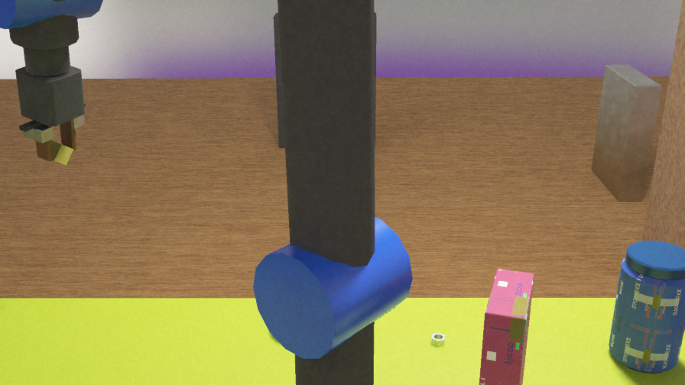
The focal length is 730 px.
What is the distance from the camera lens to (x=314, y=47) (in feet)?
1.797

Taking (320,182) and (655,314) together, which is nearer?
(320,182)

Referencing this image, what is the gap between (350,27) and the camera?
1.789 ft

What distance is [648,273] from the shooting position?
81.4cm

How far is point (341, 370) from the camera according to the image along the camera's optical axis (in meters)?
0.656

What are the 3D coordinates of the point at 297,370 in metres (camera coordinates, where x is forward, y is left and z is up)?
(0.683, 0.042, -0.166)

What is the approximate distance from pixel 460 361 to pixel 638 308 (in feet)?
0.698

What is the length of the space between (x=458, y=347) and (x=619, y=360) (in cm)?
18.9

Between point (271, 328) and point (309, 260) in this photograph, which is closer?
point (309, 260)

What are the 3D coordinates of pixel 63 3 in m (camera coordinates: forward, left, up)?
(0.817, 0.311, 0.211)

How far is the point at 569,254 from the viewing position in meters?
2.690

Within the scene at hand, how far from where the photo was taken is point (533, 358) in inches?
34.97

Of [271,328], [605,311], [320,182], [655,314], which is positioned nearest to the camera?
[320,182]

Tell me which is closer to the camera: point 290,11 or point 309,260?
point 290,11

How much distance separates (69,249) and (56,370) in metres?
2.001

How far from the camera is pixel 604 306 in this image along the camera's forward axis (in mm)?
997

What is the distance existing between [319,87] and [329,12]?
0.185 feet

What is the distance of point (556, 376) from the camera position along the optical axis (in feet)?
2.805

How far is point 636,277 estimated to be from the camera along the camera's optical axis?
0.825m

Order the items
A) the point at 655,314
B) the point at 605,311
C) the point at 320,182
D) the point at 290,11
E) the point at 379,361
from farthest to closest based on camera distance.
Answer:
the point at 605,311
the point at 379,361
the point at 655,314
the point at 320,182
the point at 290,11

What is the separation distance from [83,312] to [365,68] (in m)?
0.617

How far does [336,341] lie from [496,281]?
201 mm

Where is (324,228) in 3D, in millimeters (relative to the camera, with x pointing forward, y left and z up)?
(603, 15, -30)
